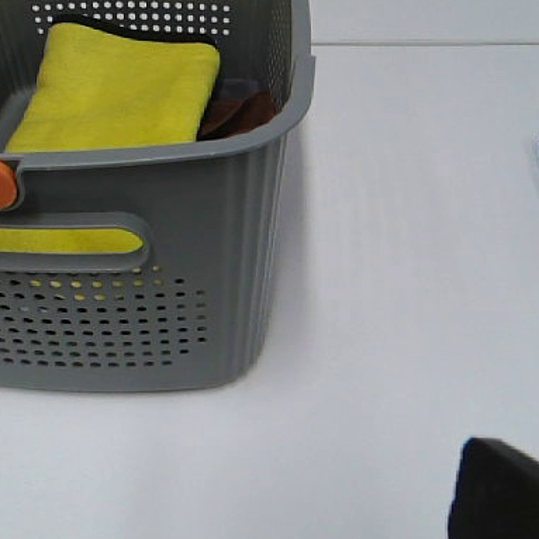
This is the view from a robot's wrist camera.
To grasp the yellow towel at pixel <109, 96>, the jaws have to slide left.
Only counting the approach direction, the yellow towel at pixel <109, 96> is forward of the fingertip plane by 44 centimetres.
